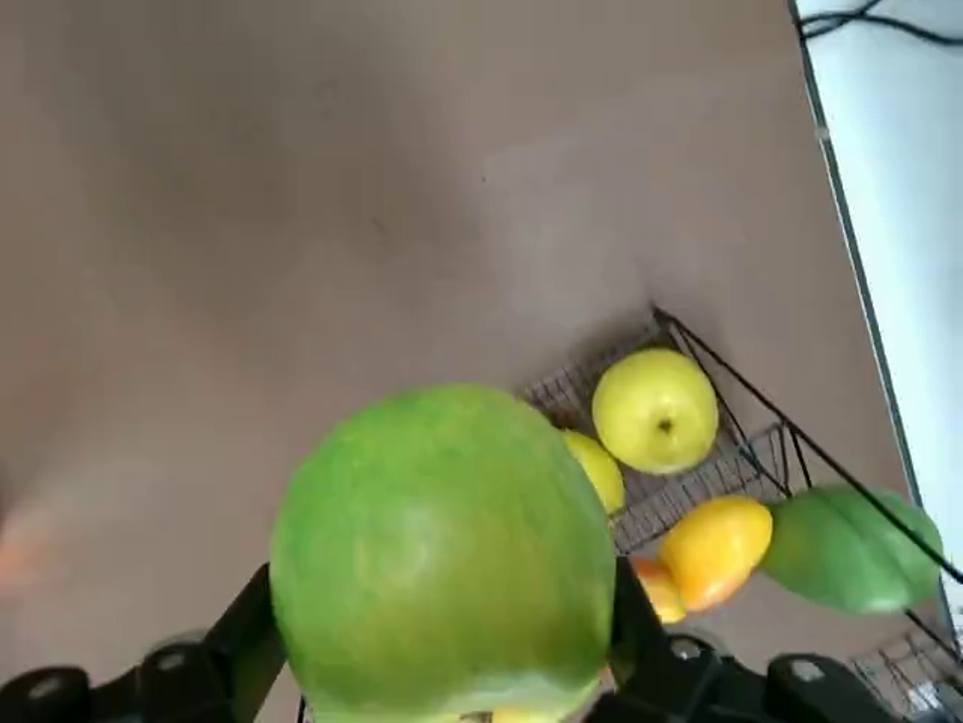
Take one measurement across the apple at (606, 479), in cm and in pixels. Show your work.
True size ≈ 7.9 cm
Opposite edges: (577, 432), (622, 505)
Size in pixels = √((622 − 577)² + (505 − 432)²) = 86 px
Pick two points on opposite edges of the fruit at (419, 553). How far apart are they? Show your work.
True size ≈ 7.2 cm
Opposite edges: (269, 568), (610, 536)
Size in pixels = √((610 − 269)² + (568 − 536)²) = 342 px
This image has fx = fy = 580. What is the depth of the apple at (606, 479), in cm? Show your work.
Depth = focal length × true size / size in pixels = 580 × 7.9 / 86 = 53.3 cm
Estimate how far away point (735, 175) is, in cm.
54.5
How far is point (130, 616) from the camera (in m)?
0.66
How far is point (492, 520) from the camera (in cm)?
11.0
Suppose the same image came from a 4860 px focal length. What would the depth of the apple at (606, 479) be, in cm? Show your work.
Depth = focal length × true size / size in pixels = 4860 × 7.9 / 86 = 446.4 cm
